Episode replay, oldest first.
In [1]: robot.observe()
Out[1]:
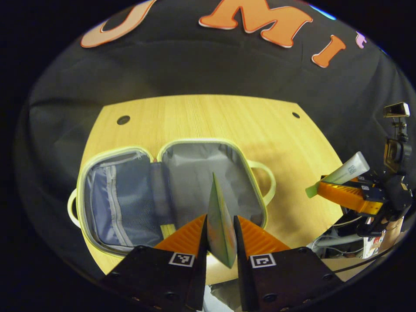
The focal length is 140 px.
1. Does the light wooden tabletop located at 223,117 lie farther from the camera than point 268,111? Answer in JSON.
{"value": false}
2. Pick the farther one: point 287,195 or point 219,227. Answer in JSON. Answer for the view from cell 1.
{"value": "point 287,195"}
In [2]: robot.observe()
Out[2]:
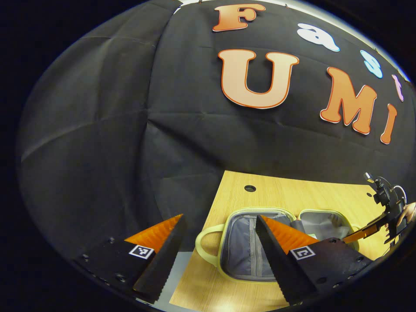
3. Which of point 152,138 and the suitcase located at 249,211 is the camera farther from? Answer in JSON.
{"value": "point 152,138"}
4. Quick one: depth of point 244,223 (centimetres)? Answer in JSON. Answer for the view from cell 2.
{"value_cm": 38.0}
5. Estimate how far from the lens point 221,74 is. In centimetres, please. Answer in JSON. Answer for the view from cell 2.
{"value_cm": 51.9}
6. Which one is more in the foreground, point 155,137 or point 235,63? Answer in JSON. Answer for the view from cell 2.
{"value": "point 235,63"}
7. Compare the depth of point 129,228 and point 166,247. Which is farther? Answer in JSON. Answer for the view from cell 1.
{"value": "point 129,228"}
